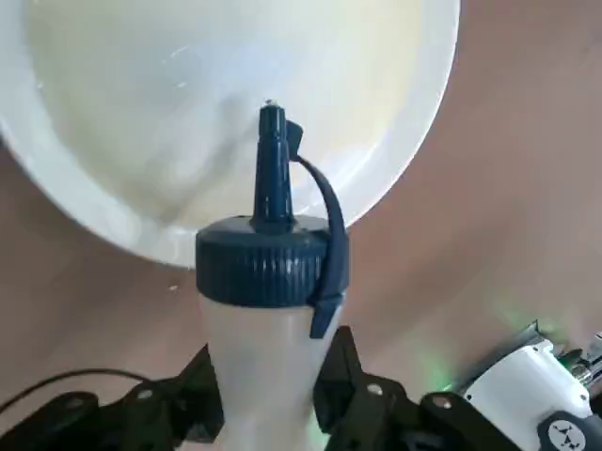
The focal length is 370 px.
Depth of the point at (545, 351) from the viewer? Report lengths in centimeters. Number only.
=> 54.0
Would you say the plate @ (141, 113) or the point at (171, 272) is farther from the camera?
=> point at (171, 272)
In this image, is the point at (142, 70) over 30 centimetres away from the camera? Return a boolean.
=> false
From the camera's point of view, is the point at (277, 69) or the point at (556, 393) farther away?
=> point at (556, 393)
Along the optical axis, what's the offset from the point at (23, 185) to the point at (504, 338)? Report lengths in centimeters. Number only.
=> 36.4
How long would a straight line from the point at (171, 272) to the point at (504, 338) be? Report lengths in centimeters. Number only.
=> 49.1
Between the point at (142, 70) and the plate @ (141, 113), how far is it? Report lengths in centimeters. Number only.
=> 1.6
